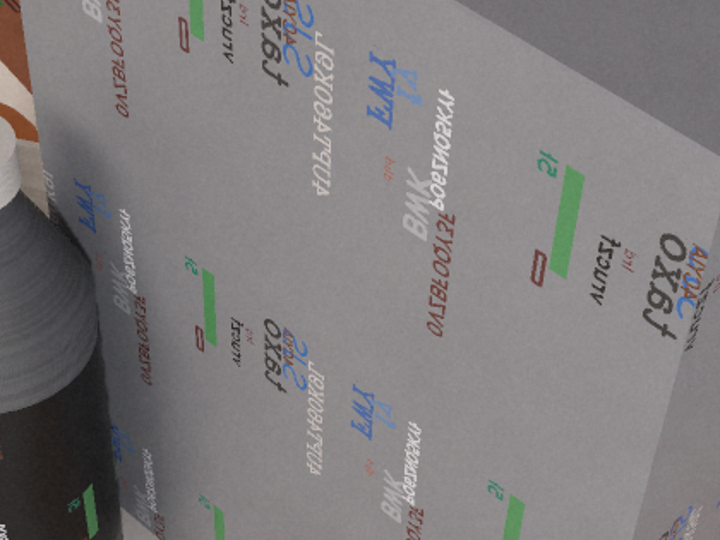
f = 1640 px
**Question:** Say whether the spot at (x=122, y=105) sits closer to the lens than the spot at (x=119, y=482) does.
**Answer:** yes

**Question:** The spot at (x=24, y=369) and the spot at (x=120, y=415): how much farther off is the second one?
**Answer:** about 3.0in

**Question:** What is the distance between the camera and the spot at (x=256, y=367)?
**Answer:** about 17.8in

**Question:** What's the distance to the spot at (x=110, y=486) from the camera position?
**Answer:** about 20.9in

